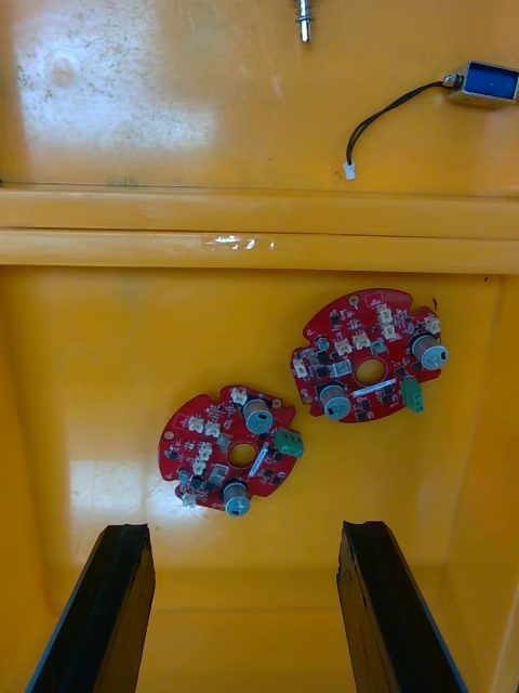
* **the point at x=291, y=575 distance from lens (millimeters):** 319
* **farther from viewpoint the point at x=34, y=100 vs the point at x=307, y=450:** point at x=307, y=450
* **depth reading for the point at x=348, y=322 (millimeters):** 246
* **the point at x=147, y=430 observed depth (millimeters):** 279
